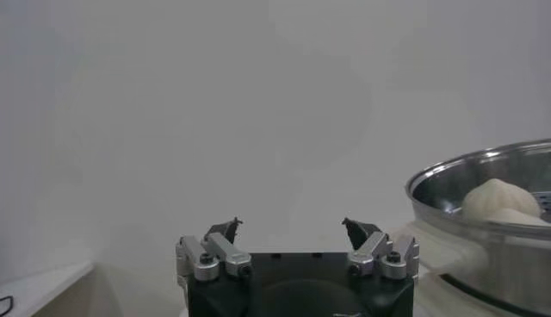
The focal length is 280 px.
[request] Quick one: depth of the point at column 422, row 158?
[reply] Around 0.624 m
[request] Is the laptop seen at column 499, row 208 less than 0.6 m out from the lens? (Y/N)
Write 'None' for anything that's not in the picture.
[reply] None
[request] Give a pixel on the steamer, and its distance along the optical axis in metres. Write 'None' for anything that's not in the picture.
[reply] column 482, row 173, 0.385 m
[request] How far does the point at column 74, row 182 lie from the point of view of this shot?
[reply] Around 0.626 m
